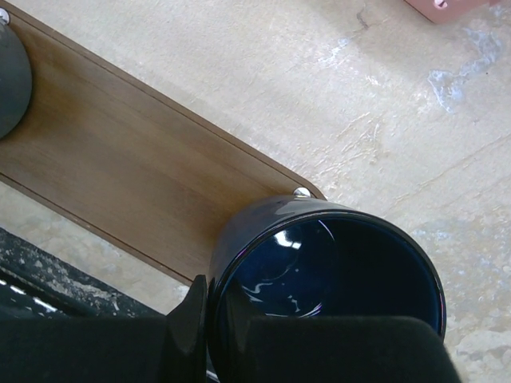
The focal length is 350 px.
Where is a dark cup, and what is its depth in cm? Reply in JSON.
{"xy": [317, 259], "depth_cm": 19.1}
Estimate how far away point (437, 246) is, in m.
0.257
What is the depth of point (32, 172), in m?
0.224
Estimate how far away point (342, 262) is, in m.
0.180
